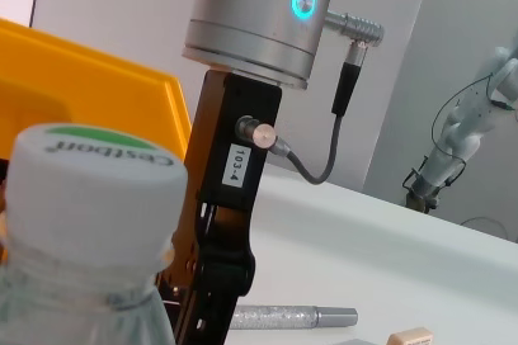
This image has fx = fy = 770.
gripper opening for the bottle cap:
0.03 m
